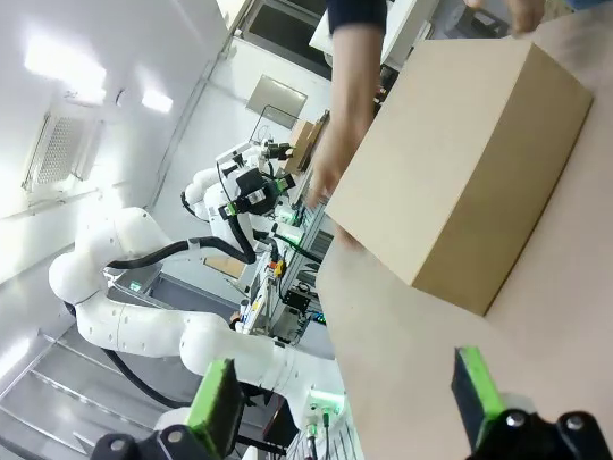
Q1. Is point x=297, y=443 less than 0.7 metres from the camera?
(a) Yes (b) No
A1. b

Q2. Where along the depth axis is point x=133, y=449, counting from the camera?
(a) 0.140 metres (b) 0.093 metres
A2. b

